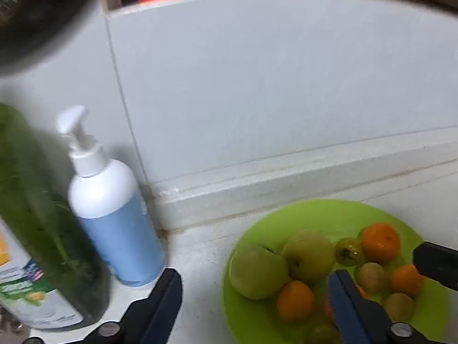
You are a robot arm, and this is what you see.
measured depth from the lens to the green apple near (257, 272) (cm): 22.6
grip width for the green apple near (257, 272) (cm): 4.8
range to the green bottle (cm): 15.0
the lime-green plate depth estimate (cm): 21.2
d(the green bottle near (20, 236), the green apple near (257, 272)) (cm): 18.7
